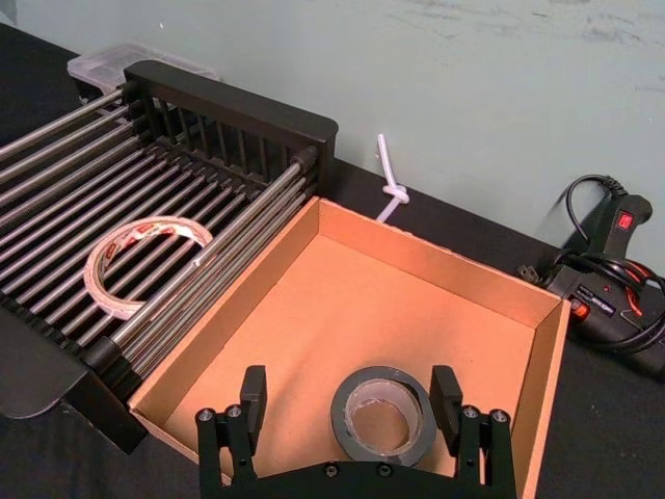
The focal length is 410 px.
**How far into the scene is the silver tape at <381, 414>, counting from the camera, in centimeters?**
25.3 cm

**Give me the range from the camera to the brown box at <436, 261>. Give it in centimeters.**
30.4 cm

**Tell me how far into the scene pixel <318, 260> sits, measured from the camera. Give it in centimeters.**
33.4 cm

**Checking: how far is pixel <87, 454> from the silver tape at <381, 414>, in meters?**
0.173 m

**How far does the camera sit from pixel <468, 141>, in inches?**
13.6 in

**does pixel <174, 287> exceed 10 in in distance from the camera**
No

